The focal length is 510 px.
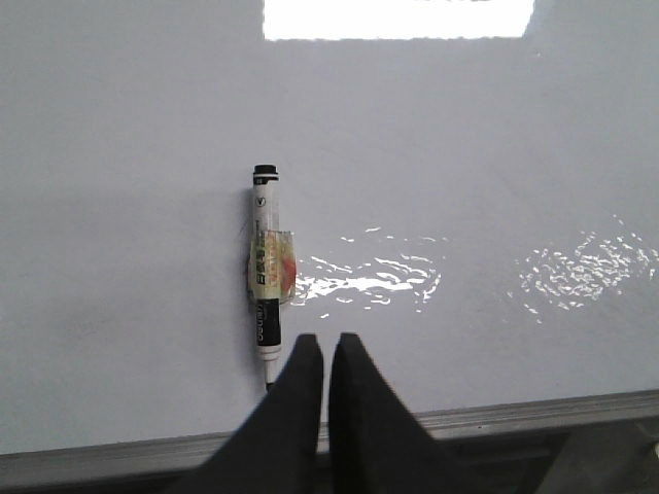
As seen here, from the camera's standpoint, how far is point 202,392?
0.310 meters

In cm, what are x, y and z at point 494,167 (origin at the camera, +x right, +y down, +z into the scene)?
(11.4, -4.1, 35.3)

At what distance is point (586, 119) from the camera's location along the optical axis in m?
0.367

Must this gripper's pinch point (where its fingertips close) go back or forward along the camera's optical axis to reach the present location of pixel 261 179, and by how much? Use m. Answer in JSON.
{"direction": "forward", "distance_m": 0.179}

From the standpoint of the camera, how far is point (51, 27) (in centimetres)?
30.5

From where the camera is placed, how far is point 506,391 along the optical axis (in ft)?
1.136

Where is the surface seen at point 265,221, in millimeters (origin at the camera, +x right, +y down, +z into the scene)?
(-38, -3, 297)

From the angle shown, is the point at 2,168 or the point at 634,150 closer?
the point at 2,168

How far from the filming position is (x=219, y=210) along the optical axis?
319mm

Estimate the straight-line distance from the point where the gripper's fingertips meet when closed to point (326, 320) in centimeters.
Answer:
21.2

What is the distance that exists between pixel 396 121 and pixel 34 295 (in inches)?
9.72

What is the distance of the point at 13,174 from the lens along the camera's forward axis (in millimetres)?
298

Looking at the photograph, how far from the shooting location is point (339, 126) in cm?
33.4

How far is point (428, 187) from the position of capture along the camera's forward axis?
344 millimetres

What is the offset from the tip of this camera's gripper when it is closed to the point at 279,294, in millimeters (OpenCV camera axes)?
(-30, 8, 186)

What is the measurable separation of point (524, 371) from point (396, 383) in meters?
0.091

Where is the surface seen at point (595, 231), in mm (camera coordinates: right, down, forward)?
(189, 3, 365)

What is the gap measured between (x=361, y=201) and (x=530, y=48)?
164mm

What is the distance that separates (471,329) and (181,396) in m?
0.191

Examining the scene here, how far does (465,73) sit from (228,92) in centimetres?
16.2

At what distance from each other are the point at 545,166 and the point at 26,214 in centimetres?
33.6

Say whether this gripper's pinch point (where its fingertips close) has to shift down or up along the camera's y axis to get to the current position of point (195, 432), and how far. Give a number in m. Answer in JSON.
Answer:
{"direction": "down", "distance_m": 0.092}

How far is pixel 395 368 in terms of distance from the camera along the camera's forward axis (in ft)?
1.093

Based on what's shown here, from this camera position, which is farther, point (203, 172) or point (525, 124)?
point (525, 124)

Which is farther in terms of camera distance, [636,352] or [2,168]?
[636,352]
